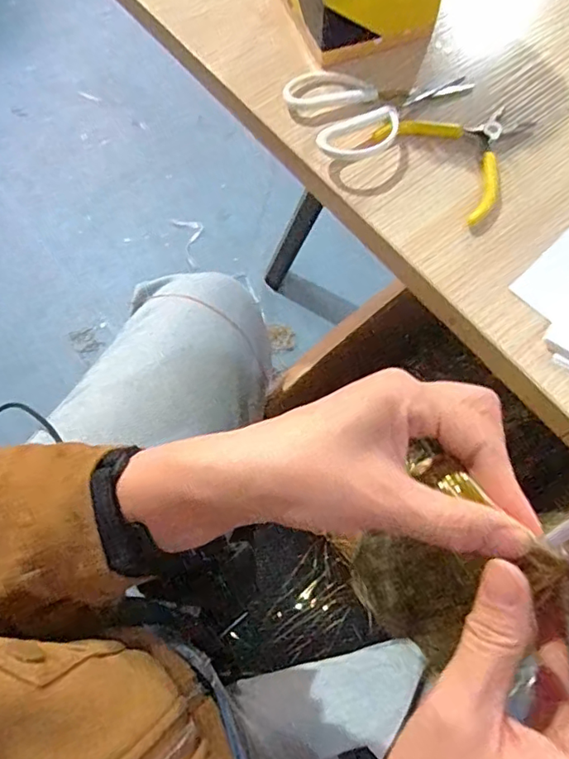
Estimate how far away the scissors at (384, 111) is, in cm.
40.9
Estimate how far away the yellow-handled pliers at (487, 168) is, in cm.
39.7
